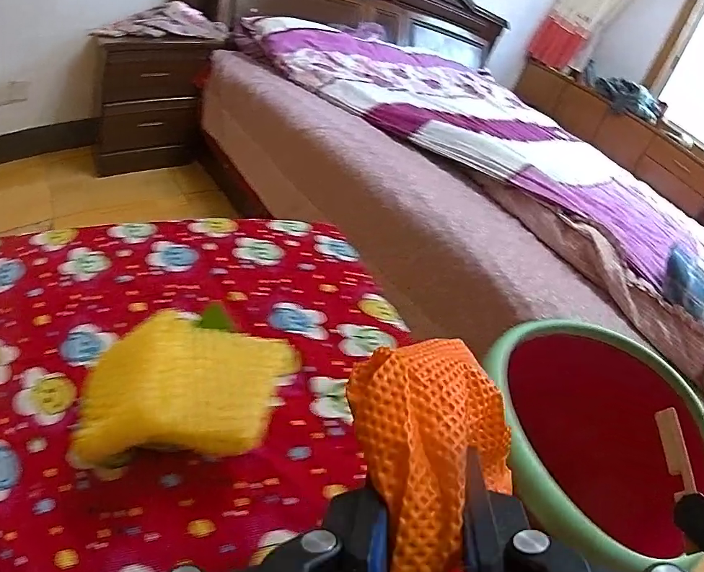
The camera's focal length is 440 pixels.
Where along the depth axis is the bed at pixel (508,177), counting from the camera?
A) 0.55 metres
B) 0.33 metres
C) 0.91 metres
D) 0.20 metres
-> C) 0.91 metres
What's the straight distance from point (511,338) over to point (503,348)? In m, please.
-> 0.02 metres.
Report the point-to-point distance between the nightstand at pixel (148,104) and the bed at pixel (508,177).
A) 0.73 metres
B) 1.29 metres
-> B) 1.29 metres
